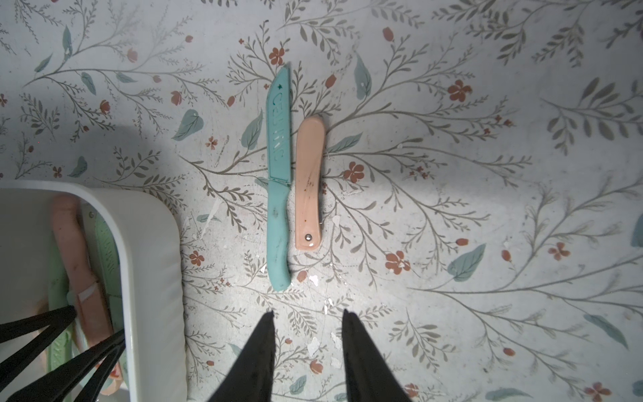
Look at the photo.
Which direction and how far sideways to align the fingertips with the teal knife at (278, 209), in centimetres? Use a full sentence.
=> Measured sideways from the fingers, the position of the teal knife at (278, 209) is 3.0 centimetres to the left.
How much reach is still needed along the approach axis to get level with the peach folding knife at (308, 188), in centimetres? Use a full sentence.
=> The forward distance from the fingertips along the gripper's pointing direction to the peach folding knife at (308, 188) is 10.1 centimetres.
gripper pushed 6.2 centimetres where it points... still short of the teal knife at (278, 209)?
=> yep
